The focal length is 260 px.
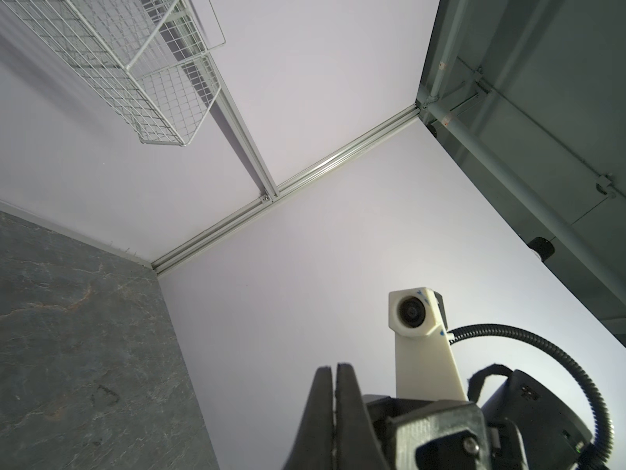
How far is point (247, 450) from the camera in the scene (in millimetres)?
617

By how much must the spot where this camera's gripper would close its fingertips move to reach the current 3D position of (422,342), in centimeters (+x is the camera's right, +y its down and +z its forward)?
(7.6, 2.4, 9.5)

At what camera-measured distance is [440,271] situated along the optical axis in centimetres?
71.4

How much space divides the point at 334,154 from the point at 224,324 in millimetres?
567

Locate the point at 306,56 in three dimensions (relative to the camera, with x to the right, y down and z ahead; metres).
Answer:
(-0.011, -0.340, 0.535)

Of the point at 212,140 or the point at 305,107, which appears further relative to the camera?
the point at 305,107

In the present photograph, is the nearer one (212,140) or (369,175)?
(212,140)

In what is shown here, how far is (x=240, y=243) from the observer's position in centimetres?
81.0

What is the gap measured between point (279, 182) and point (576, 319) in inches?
33.94

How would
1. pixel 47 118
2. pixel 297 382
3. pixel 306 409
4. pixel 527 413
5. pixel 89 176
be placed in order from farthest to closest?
1. pixel 297 382
2. pixel 89 176
3. pixel 47 118
4. pixel 527 413
5. pixel 306 409

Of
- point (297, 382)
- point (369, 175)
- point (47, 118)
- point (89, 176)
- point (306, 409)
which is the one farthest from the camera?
point (369, 175)

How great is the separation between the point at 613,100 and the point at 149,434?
10.243 feet

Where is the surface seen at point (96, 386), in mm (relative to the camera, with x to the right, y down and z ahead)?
(-329, 215, 426)

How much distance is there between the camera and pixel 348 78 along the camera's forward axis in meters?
0.640

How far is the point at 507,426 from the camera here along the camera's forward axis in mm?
145

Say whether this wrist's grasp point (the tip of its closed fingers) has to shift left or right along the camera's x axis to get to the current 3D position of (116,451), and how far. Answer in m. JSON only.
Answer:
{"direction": "left", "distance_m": 0.286}

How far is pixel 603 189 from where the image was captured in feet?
6.825

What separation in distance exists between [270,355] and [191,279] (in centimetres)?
30.8

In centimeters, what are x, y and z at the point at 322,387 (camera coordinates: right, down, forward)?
(0.3, 4.3, 8.0)

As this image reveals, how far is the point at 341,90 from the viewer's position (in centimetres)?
65.5

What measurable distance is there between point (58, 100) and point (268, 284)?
20.91 inches

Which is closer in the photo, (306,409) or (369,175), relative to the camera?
(306,409)

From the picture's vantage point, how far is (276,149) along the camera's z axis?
2.264 ft

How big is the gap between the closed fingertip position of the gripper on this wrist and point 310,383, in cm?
63.5

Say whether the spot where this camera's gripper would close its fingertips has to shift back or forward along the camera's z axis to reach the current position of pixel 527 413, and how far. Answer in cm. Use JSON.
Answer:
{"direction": "forward", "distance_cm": 9.2}

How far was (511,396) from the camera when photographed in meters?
0.201

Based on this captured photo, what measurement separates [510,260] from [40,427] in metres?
0.958
